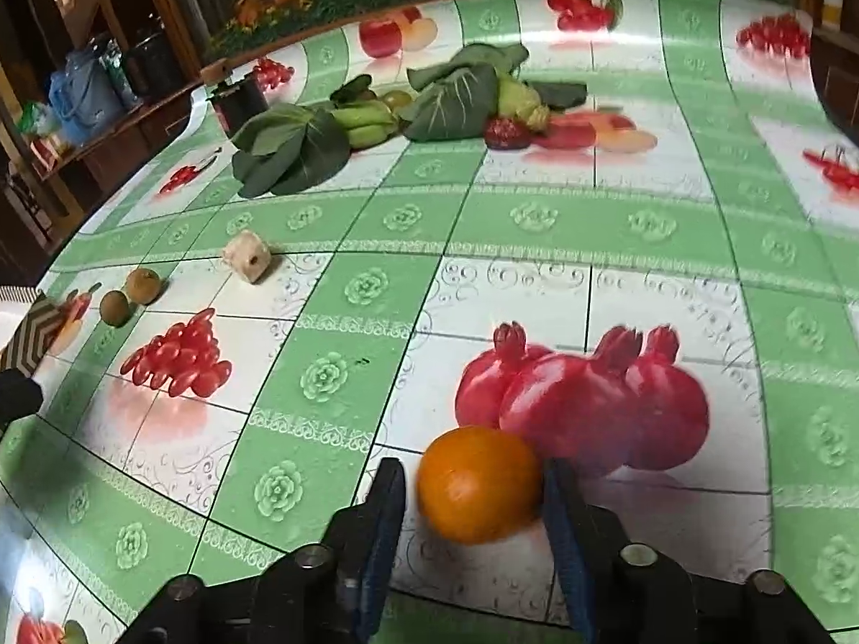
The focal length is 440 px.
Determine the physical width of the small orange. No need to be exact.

My estimate is 3cm.

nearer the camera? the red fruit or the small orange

The nearer one is the small orange.

